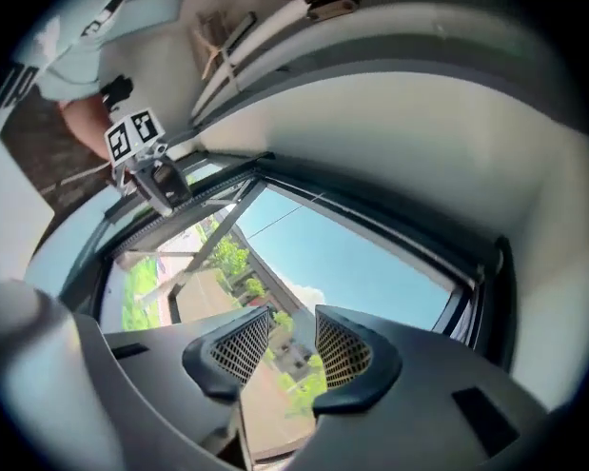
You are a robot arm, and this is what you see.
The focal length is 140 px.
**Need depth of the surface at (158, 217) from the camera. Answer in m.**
The depth is 0.419 meters.

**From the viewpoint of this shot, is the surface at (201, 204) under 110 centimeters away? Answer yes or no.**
Yes

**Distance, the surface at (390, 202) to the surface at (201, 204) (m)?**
Straight line: 0.634 meters.

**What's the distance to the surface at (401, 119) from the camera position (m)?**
0.230 meters.

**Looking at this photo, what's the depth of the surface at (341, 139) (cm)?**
Around 37.7 centimeters.

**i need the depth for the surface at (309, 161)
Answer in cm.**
The surface at (309, 161) sits about 52.6 centimeters away.

